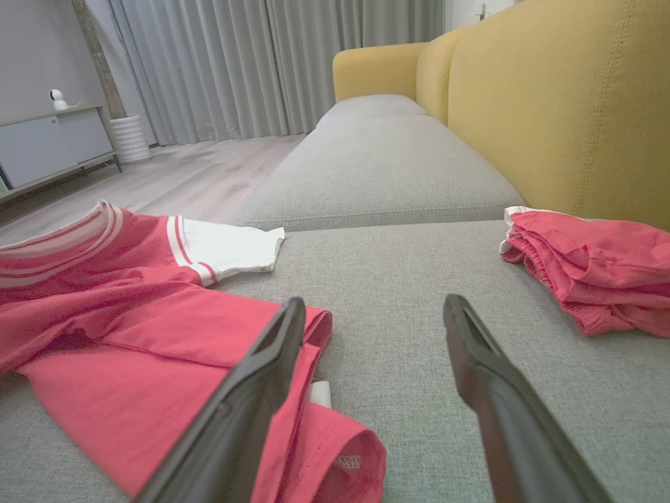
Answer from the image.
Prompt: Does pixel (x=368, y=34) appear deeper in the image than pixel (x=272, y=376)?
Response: yes

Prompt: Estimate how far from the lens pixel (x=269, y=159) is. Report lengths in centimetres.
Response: 272.9

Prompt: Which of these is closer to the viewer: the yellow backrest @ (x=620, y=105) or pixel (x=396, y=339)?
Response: pixel (x=396, y=339)

